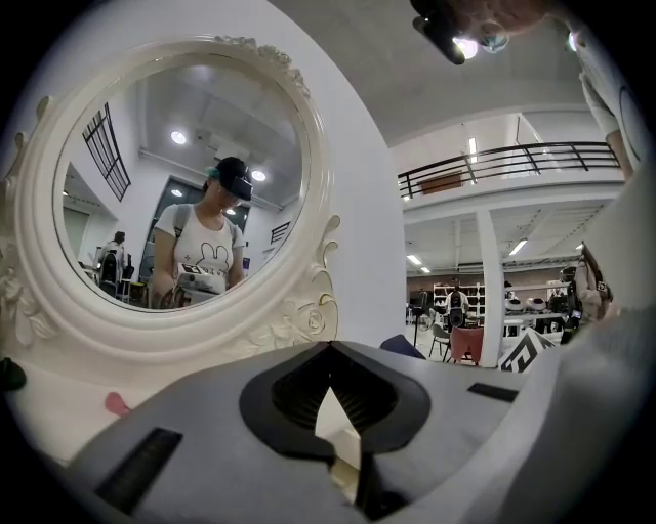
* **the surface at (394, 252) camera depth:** 75.3 centimeters.
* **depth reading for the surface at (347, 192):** 44.4 centimeters.
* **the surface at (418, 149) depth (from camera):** 346.4 centimeters.
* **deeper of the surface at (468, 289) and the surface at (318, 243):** The surface at (468, 289).
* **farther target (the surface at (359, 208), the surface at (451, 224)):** The surface at (451, 224).
